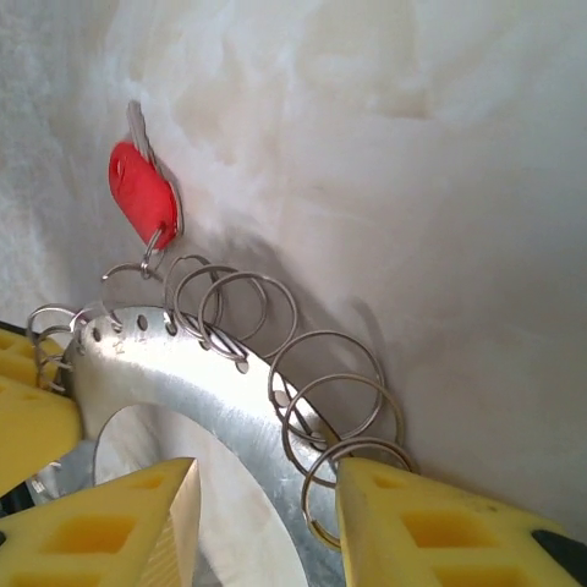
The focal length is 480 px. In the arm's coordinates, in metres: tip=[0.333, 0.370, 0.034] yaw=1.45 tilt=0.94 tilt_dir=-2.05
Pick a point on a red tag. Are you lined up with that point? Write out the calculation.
Red tag: at (142, 195)
Going straight down, the gripper lands at: (321, 458)
Offset right in the image ≈ -0.081 m
Offset up in the image ≈ 0.059 m
Image right, in the arm's axes = (cos(yaw), sin(yaw)) = (cos(1.45), sin(1.45)) = (0.121, 0.993)
Image up, in the arm's axes = (-sin(yaw), cos(yaw)) = (-0.993, 0.121)
Move = offset right × image right + offset up × image up = -0.081 × (0.121, 0.993) + 0.059 × (-0.993, 0.121) = (-0.068, -0.073) m
Goal = tip + move = (0.333, 0.370) + (-0.068, -0.073) = (0.265, 0.297) m
Distance to move = √((-0.068)² + (-0.073)²) = 0.100 m
Lined up (within 0.02 m)? 0.100 ≥ 0.02, so no
